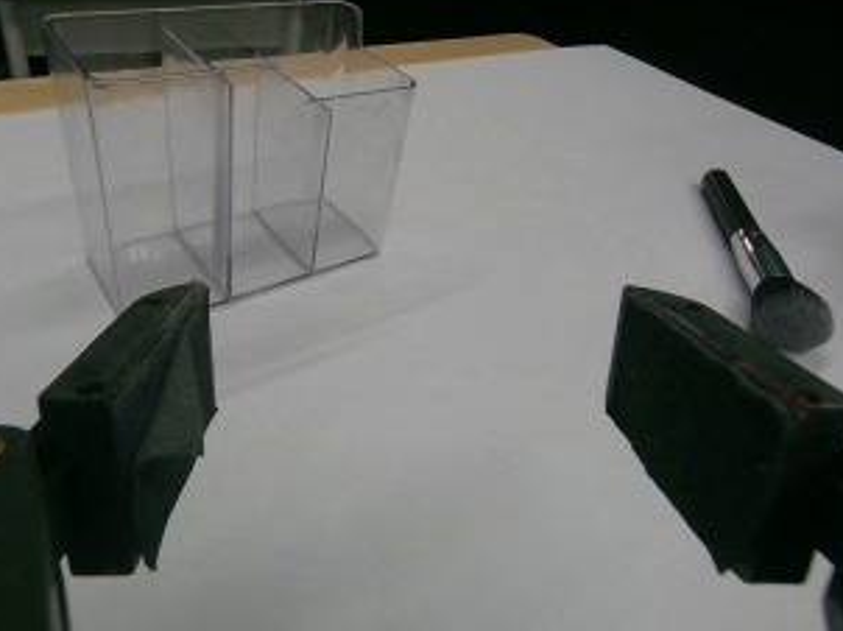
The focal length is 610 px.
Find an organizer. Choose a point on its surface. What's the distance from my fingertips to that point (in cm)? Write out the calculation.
Where the fingertips would meet: pixel (404, 336), depth ≈ 11.4 cm
Organizer: pixel (235, 107), depth ≈ 20.1 cm
Forward = object depth - fingertip depth = 20.1 - 11.4 = 8.7 cm
Right of the fingertips ≈ -4.8 cm
Down from the fingertips ≈ -7.0 cm
Total distance = √(forward² + right² + down²) = √(8.7² + (-4.8)² + (-7.0)²) = 12.2 cm
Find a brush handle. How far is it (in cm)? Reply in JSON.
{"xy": [760, 261], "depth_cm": 30.9}
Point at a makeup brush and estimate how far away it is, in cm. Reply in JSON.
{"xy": [788, 308], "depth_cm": 27.9}
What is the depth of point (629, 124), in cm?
47.9
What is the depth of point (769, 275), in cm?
29.8
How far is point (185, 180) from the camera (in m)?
0.208
